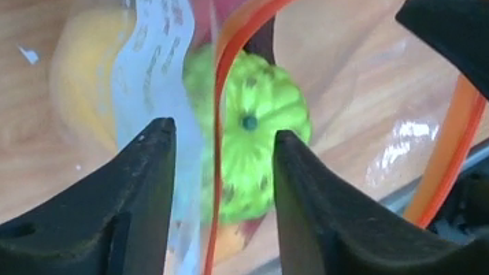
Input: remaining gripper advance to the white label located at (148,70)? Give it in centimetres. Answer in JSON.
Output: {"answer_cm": 4.2}
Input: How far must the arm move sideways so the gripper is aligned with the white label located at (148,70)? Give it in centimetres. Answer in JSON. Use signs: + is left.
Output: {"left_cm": 2.8}
